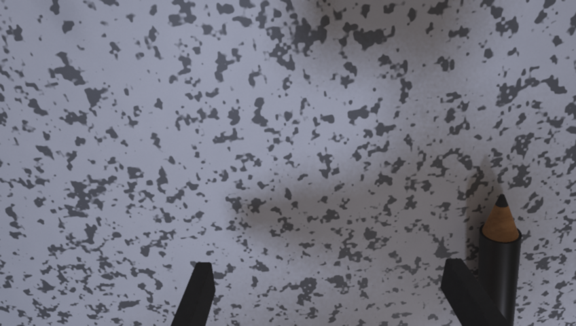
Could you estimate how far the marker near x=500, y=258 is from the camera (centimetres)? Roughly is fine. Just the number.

15

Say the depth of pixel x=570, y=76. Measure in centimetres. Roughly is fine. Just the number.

13

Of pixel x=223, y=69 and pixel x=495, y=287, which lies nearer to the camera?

pixel x=223, y=69

